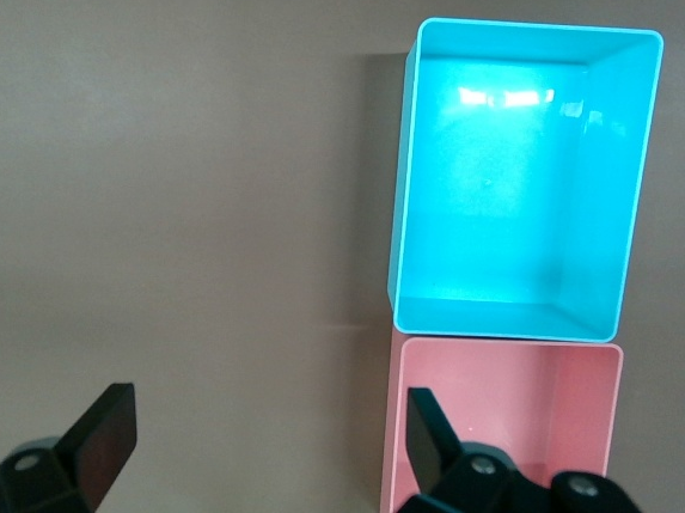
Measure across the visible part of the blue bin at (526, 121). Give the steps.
True size: about 32.4 cm
Edges: (511, 336), (537, 24)
Size in the image = sqrt((537 - 511)^2 + (336 - 24)^2) = 313 px
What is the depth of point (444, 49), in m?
0.526
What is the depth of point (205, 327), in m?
0.599
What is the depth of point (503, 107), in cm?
55.8
